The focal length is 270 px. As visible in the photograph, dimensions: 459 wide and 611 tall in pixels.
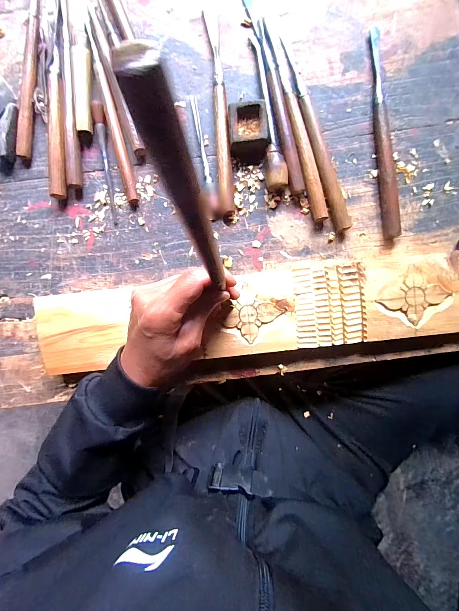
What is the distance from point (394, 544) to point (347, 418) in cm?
78.5

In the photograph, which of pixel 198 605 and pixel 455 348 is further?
pixel 455 348

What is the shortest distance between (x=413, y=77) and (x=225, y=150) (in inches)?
10.04

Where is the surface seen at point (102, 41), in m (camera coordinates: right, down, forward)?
(-0.156, -0.325, 0.337)

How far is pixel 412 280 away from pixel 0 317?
53.1 cm

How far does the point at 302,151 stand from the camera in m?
0.336

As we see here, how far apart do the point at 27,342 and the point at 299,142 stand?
44.0 cm

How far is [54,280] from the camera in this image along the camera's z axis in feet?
1.201

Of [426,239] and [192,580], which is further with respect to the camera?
[426,239]

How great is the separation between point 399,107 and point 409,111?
14 millimetres

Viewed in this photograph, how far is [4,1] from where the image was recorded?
13.55 inches

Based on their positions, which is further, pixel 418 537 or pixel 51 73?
pixel 418 537

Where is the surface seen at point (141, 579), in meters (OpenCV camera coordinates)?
(-0.064, 0.199, 0.199)

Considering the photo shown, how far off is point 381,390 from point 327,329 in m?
0.200

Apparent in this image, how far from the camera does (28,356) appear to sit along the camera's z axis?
37.0 cm

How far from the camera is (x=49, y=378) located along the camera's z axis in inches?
14.66

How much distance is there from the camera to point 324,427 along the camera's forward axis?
0.457 m

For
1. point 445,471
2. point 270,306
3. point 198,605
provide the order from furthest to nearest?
1. point 445,471
2. point 270,306
3. point 198,605

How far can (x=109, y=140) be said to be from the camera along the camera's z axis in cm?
35.0

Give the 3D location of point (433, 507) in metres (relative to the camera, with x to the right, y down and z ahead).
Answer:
(0.650, 0.645, 0.872)

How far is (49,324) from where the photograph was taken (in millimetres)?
339

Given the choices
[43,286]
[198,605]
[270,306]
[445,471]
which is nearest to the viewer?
[198,605]

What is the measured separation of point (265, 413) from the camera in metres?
0.396
